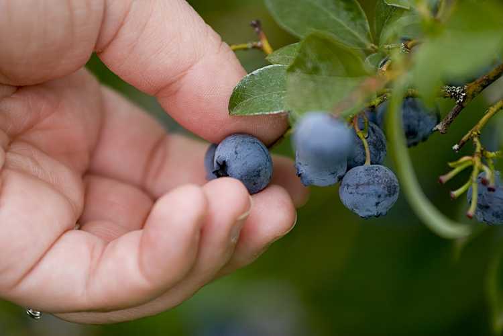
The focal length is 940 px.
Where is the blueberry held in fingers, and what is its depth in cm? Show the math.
Position in the image: (243, 161)
Endpoints: (218, 144), (270, 179)
Size in the image = sqrt((270 - 218)**2 + (179 - 144)**2) = 63 px
Real size ~ 1.6 cm
Depth = focal length * real size / size in the image = 940 * 1.6 / 63 = 23.9 cm
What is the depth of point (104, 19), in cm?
26.0
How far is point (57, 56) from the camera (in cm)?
26.4
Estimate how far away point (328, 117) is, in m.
0.189
